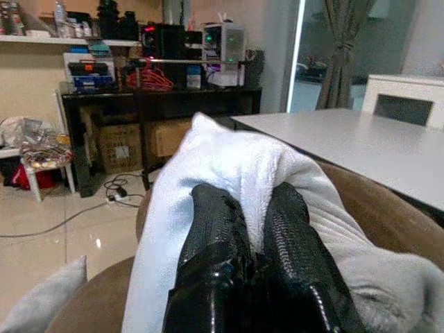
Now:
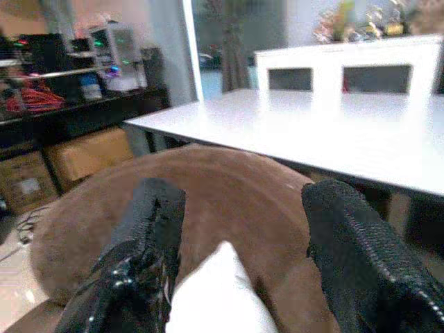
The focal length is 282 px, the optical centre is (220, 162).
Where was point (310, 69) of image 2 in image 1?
[431, 103]
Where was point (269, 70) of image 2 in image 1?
[380, 95]
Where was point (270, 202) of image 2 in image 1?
[390, 234]
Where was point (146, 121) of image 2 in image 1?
[250, 120]
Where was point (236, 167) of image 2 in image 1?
[352, 189]
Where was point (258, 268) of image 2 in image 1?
hidden
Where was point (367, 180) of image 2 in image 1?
out of view
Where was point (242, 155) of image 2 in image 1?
[356, 178]
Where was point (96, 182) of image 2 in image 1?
hidden
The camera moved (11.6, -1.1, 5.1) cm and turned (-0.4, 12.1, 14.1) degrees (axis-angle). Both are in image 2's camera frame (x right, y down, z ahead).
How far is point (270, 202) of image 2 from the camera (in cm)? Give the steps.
Match in image 1: (390, 234)
Lens distortion: small
Corrected for the turn = (390, 234) rotated by (0.4, -12.1, -14.1) degrees = (328, 193)
Parallax in x = 328 - 270 = 58 px
Pixels from centre = 328 - 220 = 108 px
Depth = (focal length · move right - pixels from centre · move ahead) / parallax = (282 · 11.6 - 108 · 5.1) / 58 = (3271.2 - 550.8) / 58 = 2720.4 / 58 = 46.9 cm
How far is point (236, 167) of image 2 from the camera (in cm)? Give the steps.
Match in image 1: (352, 189)
Lens distortion: small
Corrected for the turn = (352, 189) rotated by (0.4, -12.1, -14.1) degrees = (288, 162)
Parallax in x = 288 - 236 = 52 px
Pixels from centre = 288 - 220 = 68 px
Depth = (focal length · move right - pixels from centre · move ahead) / parallax = (282 · 11.6 - 68 · 5.1) / 52 = (3271.2 - 346.8) / 52 = 2924.4 / 52 = 56.2 cm
